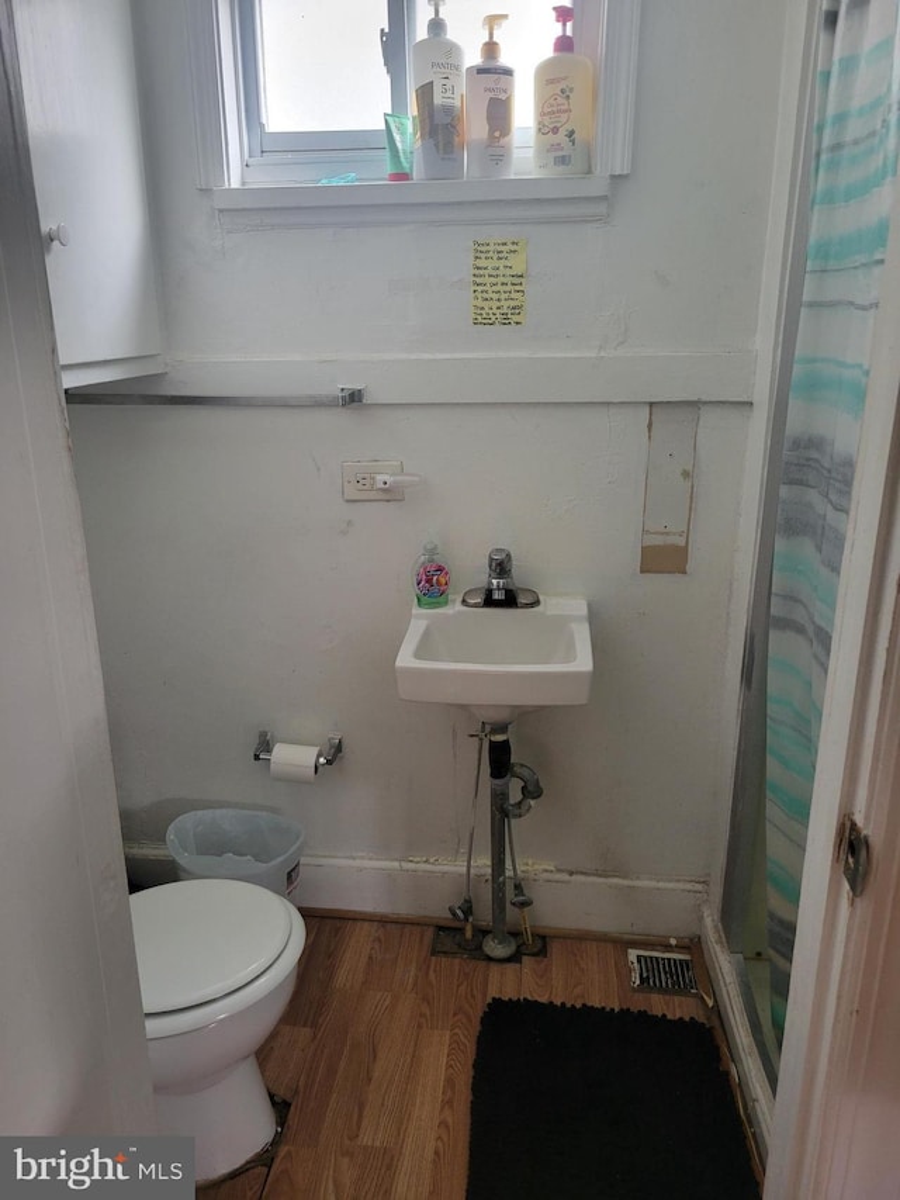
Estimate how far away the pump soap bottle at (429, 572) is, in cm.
184.3
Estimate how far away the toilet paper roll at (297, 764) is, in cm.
197.1
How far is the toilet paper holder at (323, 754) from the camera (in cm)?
202.5
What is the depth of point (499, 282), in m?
1.727
